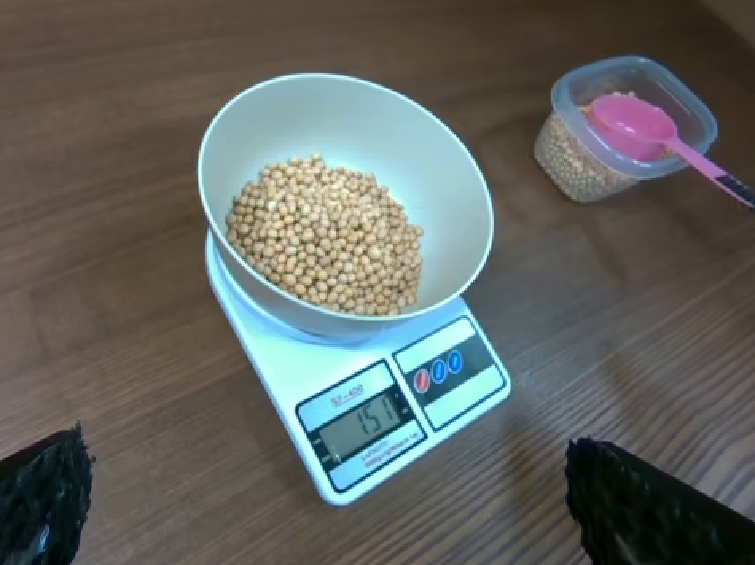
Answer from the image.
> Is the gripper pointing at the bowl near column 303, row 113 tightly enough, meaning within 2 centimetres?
No.
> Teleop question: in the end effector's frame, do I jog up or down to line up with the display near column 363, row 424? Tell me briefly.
Go down.
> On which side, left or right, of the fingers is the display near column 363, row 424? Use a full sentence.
Compared with the jaws, the display near column 363, row 424 is off to the right.
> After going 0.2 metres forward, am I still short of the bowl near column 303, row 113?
Yes.
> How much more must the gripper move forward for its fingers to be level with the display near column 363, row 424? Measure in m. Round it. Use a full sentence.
In the gripper's forward direction, the gap from the tips to the display near column 363, row 424 measures 0.17 metres.
